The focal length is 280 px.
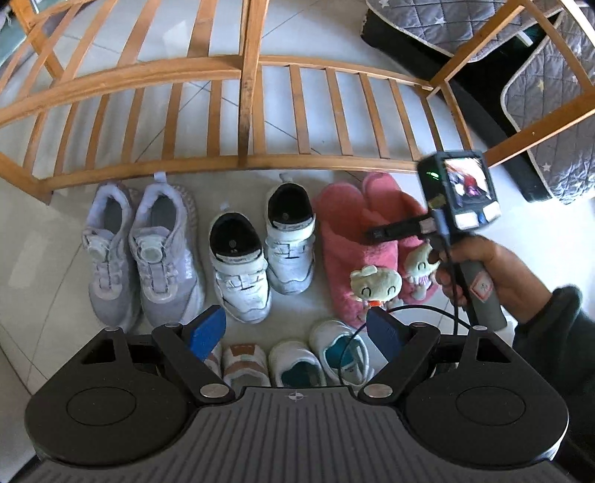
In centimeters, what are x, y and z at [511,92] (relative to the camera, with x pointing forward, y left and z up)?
(36.4, -42.6, 30.2)

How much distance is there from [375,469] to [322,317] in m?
0.355

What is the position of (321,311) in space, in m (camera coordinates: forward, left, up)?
(0.385, -0.035, -0.094)

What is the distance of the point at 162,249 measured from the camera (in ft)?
0.938

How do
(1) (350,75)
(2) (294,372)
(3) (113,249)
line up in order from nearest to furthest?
(3) (113,249) < (2) (294,372) < (1) (350,75)

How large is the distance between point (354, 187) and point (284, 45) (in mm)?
358

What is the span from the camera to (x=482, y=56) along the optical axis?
1.135 feet

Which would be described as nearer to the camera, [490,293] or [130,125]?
[490,293]

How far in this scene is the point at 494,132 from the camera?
48.1 centimetres

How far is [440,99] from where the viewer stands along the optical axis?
0.528 meters

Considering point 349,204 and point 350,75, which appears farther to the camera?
point 350,75

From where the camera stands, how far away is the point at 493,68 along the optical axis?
366 mm

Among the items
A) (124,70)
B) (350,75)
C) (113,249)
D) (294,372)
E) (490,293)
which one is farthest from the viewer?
(350,75)

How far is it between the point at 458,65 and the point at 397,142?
0.212 metres

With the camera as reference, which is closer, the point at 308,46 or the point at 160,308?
the point at 160,308

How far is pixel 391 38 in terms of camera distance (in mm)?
460

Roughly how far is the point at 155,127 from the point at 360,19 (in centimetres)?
56.4

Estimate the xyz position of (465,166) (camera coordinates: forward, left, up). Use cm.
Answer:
(23.7, -17.1, 7.9)

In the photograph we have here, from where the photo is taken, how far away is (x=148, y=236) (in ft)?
0.908

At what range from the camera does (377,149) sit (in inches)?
17.64

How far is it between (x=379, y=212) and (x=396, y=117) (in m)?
0.239

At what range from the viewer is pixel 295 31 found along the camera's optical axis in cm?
48.3

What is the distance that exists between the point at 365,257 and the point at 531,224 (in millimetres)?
592
